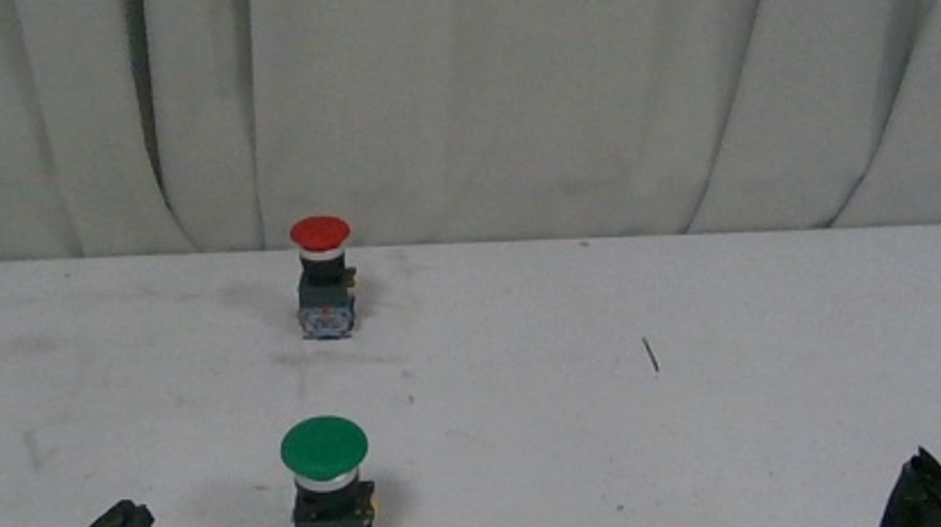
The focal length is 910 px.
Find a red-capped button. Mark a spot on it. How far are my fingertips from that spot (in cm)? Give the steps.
Where the fingertips would meet: at (483, 504), depth: about 10.0 cm
Red-capped button: at (314, 233), depth: about 57.5 cm
Ahead = object depth - fingertip depth = 57.5 - 10.0 = 47.5 cm
Right of the fingertips: about -6.9 cm
Down from the fingertips: about -6.5 cm
Total distance = sqrt(ahead^2 + right^2 + down^2) = sqrt(47.5^2 + (-6.9)^2 + (-6.5)^2) = 48.4 cm
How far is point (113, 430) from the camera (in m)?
0.529
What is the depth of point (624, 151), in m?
0.662
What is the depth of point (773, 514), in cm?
45.9
